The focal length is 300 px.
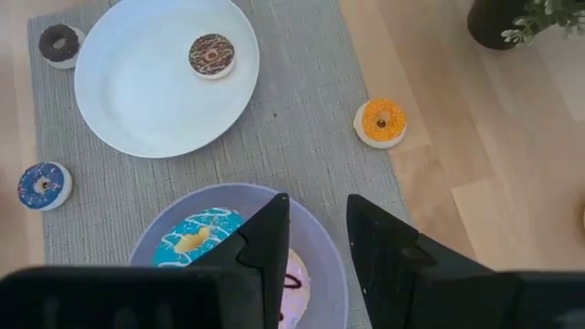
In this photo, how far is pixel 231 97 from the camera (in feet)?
1.046

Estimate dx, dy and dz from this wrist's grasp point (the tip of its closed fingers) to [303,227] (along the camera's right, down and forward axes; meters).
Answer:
(0.000, 0.038, 0.165)

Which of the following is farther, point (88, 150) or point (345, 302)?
point (88, 150)

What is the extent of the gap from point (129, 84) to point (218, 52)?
10.9 cm

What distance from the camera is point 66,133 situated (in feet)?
1.075

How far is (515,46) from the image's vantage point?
1.050 feet

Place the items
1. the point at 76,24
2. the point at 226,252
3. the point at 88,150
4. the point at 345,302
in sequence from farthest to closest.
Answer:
1. the point at 76,24
2. the point at 88,150
3. the point at 345,302
4. the point at 226,252

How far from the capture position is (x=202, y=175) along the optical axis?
0.310 metres

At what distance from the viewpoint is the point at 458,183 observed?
29.4 centimetres

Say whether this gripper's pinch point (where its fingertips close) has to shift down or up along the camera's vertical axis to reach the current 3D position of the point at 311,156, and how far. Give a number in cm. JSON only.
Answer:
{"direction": "up", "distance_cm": 2.8}

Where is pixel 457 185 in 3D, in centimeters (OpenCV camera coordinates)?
(16.4, 1.9, 29.4)

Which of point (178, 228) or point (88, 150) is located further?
point (88, 150)

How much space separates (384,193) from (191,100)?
0.227 metres

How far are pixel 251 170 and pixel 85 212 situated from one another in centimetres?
18.0

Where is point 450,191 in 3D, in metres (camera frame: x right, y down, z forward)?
(0.156, 0.026, 0.293)

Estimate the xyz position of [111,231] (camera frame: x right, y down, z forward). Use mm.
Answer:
(-187, 68, 302)

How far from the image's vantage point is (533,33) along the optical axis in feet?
0.687

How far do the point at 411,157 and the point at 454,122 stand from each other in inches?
2.36

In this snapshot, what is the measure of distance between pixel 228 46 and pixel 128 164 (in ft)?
0.544

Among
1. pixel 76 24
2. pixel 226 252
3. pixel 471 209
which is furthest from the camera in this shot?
pixel 76 24

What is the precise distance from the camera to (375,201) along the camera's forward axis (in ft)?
0.968

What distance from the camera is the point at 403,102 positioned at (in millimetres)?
315

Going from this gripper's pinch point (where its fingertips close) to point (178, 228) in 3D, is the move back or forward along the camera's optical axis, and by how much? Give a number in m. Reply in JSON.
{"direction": "forward", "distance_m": 0.144}

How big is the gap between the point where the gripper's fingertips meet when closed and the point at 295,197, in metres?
0.191

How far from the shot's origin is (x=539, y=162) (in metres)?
0.294

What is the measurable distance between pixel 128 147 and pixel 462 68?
1.197ft

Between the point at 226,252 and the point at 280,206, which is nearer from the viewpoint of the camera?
the point at 226,252
